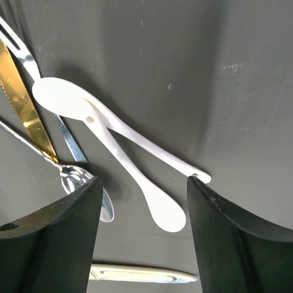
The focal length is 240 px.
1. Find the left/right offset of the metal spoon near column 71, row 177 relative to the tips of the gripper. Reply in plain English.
The horizontal offset in the image from the tool tip to the metal spoon near column 71, row 177 is 5.5 centimeters left.
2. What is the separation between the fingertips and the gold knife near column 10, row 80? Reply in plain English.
The gold knife near column 10, row 80 sits 10.0 centimeters from the gripper's fingertips.
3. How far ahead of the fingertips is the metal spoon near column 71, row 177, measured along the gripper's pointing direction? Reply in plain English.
Along where the gripper points, the separation between its tips and the metal spoon near column 71, row 177 is 1.8 centimeters.
